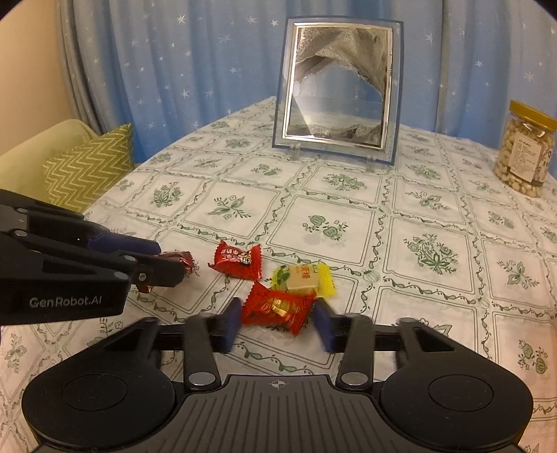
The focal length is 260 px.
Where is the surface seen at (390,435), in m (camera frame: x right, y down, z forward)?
(0.022, 0.038, 0.037)

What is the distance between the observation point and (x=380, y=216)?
0.239 metres

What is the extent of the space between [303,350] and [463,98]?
2.169ft

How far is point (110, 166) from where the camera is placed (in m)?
0.690

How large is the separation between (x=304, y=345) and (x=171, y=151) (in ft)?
1.320

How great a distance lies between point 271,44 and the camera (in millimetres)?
536

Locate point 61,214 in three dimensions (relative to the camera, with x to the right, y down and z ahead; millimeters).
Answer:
(-142, -17, 128)

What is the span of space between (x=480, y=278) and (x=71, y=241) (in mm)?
309

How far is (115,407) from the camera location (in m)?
0.041

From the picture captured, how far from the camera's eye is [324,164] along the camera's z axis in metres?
0.321

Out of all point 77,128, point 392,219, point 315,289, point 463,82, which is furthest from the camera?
point 77,128

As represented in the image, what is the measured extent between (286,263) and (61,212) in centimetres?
17.2

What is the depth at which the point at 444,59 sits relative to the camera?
386 millimetres

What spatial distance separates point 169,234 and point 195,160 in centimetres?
17.9

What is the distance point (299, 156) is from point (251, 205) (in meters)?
0.123

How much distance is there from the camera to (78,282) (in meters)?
0.073

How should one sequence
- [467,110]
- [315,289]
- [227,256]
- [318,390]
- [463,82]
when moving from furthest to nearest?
[467,110]
[463,82]
[227,256]
[315,289]
[318,390]

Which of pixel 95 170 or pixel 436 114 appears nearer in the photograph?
pixel 436 114

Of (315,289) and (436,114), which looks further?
(436,114)

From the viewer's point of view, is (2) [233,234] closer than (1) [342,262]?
No

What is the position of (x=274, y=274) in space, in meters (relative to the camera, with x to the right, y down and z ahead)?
(-0.002, 0.025, 0.194)

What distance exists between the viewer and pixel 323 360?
0.143m

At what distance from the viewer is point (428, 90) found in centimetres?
44.1
